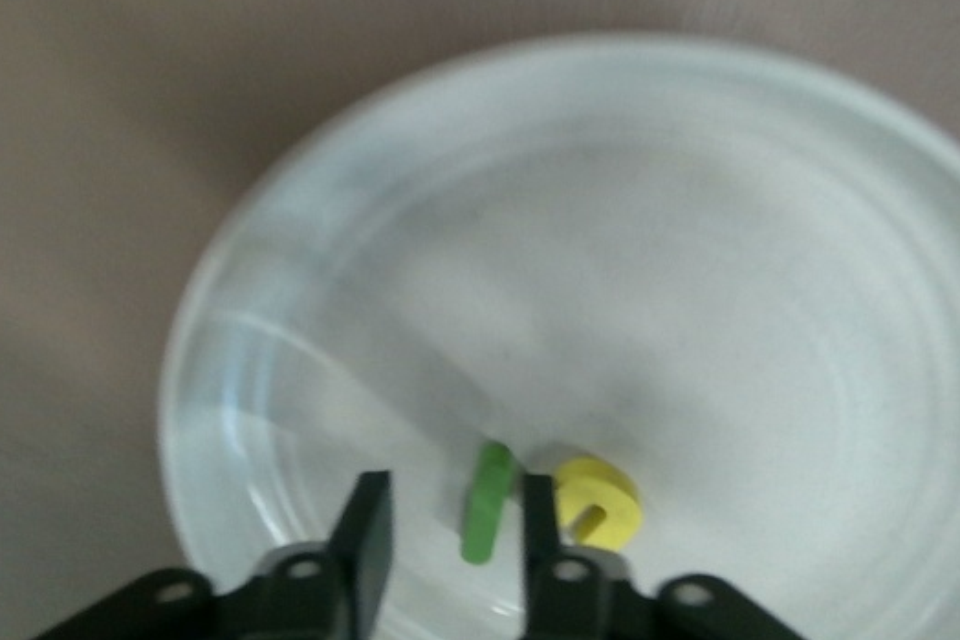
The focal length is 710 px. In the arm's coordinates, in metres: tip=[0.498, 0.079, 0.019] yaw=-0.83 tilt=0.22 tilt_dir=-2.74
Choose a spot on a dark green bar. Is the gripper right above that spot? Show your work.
Dark green bar: at (490, 501)
Spot straight below the gripper: (466, 482)
Gap right in the image ≈ 0.006 m
Gap up in the image ≈ -0.003 m
Image right, in the arm's axes = (cos(yaw), sin(yaw)) = (cos(-0.83), sin(-0.83)) = (0.675, -0.738)
Image up, in the arm's axes = (-sin(yaw), cos(yaw)) = (0.738, 0.675)
Move = gap right × image right + gap up × image up = 0.006 × (0.675, -0.738) + (-0.003) × (0.738, 0.675) = (0.002, -0.006) m
Target = tip + move = (0.498, 0.079) + (0.002, -0.006) = (0.500, 0.073) m
Distance to move = √(0.002² + (-0.006)²) = 0.006 m
Lined up (within 0.02 m)? 0.006 < 0.02, so yes
